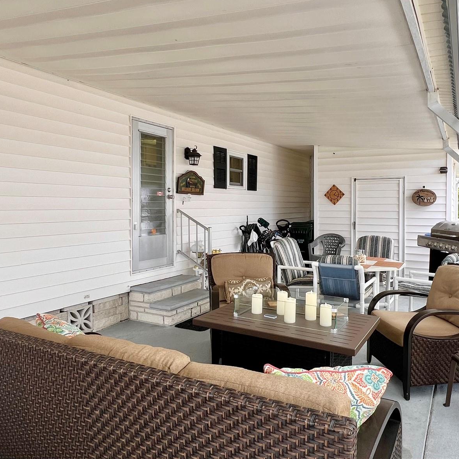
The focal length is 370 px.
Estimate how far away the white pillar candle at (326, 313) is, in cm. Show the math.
Endpoints: (325, 303), (325, 326)
Physical size ≈ 18.8 cm
Size in the image = 326 - 303 = 23 px
Distance = focal length * physical size / size in the image = 370 * 18.8 / 23 = 302.4 cm
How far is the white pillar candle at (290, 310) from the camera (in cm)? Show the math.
Endpoints: (290, 297), (289, 323)
Physical size ≈ 21.8 cm
Size in the image = sqrt((290 - 289)^2 + (323 - 297)^2) = 26 px
Distance = focal length * physical size / size in the image = 370 * 21.8 / 26 = 310.2 cm
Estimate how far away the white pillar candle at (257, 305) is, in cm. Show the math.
Endpoints: (257, 293), (256, 314)
Physical size ≈ 18.8 cm
Size in the image = sqrt((257 - 256)^2 + (314 - 293)^2) = 21 px
Distance = focal length * physical size / size in the image = 370 * 18.8 / 21 = 331.2 cm
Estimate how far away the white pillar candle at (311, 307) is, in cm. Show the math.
Endpoints: (311, 291), (310, 320)
Physical size ≈ 24.9 cm
Size in the image = sqrt((311 - 310)^2 + (320 - 291)^2) = 29 px
Distance = focal length * physical size / size in the image = 370 * 24.9 / 29 = 317.7 cm
